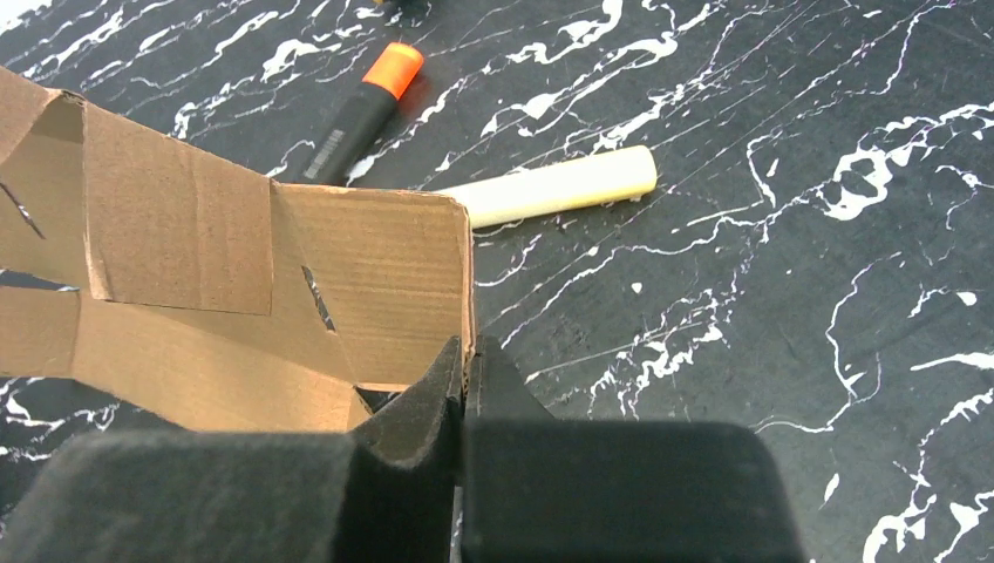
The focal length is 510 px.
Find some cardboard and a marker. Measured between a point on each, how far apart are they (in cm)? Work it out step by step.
Cardboard: at (184, 239), depth ≈ 12.4 cm
Marker: at (363, 114), depth ≈ 28.6 cm
Gap in the image plane ≈ 8.6 cm
Depth gap = 28.6 - 12.4 = 16.2 cm
Distance = √(gap in the image plane² + depth gap²) = √(8.6² + 16.2²) = 18.3 cm
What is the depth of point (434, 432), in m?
0.078
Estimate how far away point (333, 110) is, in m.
0.313
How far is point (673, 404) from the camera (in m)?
0.202
